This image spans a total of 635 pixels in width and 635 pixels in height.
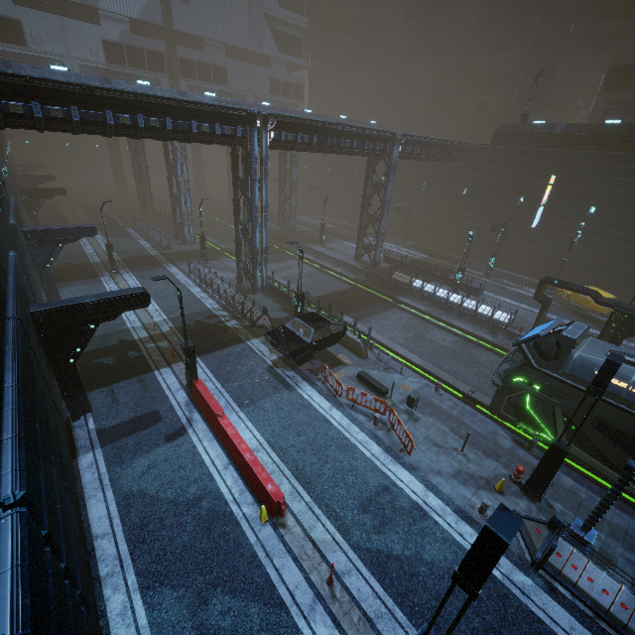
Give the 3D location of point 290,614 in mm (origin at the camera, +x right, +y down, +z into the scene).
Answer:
(-682, 7429, 7938)

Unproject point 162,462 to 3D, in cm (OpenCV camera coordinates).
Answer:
(-556, 520, 1137)

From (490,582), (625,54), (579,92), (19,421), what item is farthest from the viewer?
(579,92)

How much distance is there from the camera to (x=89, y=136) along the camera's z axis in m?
70.0

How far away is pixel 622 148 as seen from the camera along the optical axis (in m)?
26.5

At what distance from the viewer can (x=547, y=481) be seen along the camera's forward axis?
10.7 m

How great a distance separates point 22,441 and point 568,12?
205ft

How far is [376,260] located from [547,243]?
55.6 feet

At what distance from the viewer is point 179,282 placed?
25.7 m

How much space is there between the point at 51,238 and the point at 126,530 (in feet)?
60.0

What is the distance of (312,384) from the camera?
15758mm

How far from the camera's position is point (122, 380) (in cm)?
1501

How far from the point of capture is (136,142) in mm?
40188

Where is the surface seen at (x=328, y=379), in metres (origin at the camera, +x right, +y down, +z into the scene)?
(0.56, 3.02, 15.48)

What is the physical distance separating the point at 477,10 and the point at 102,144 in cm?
7624

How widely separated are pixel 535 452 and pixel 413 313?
14.4m

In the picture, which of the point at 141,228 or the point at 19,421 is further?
the point at 141,228

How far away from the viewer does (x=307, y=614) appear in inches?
313

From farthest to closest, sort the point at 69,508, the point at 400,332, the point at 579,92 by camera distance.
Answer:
the point at 579,92
the point at 400,332
the point at 69,508

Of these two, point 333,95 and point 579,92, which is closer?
point 579,92

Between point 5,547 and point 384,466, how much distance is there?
10.6 m

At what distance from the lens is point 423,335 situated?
23.1m

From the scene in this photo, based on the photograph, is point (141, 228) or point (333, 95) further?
point (333, 95)
